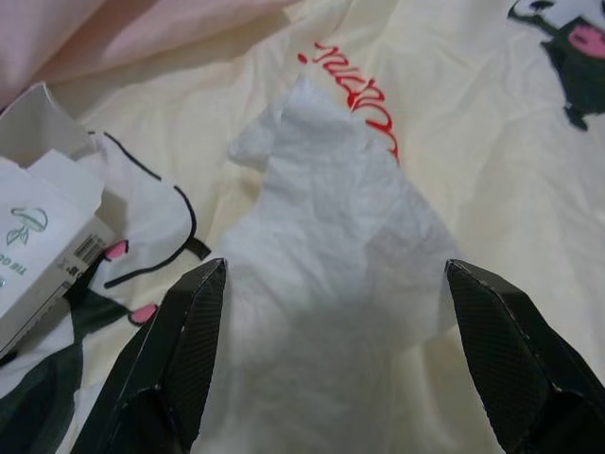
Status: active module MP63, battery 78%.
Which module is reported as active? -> The active module is MP63.
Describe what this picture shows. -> A crumpled white tissue lies on cream fabric with cartoon prints and red lettering, with a small white box to the left and two black gripper fingers at the bottom.
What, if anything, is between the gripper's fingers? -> A white tissue, between the open fingers
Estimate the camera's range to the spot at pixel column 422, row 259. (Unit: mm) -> 110
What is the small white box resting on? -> The small white box is on the printed fabric.
